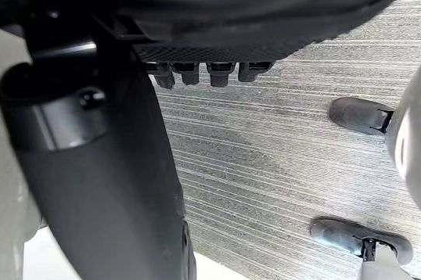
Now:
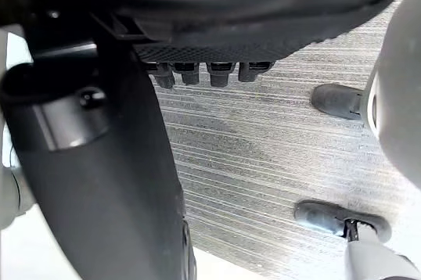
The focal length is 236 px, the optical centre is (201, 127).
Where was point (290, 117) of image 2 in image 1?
[307, 130]
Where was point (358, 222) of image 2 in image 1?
[378, 242]
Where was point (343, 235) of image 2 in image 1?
[361, 255]
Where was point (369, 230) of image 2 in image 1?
[388, 250]
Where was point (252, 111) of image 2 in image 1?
[267, 123]
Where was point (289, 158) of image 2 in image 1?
[305, 172]
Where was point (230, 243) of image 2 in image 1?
[243, 256]
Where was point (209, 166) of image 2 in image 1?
[223, 178]
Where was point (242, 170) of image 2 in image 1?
[256, 182]
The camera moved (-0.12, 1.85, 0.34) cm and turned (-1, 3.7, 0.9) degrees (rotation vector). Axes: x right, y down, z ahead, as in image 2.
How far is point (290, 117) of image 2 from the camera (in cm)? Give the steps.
In image 1: (307, 130)
Lens distortion: small
Corrected for the turn = (307, 130) rotated by (1, -3.7, -0.9) degrees = (289, 124)
Disparity in y = 124 - 117 = 7 px, too small to triangulate
Depth by eye ~ 57.8 cm
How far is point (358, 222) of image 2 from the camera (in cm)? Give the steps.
In image 1: (378, 242)
Lens distortion: small
Corrected for the turn = (378, 242) rotated by (1, -3.7, -0.9) degrees = (356, 229)
Disparity in y = 229 - 222 = 7 px, too small to triangulate
Depth by eye ~ 50.5 cm
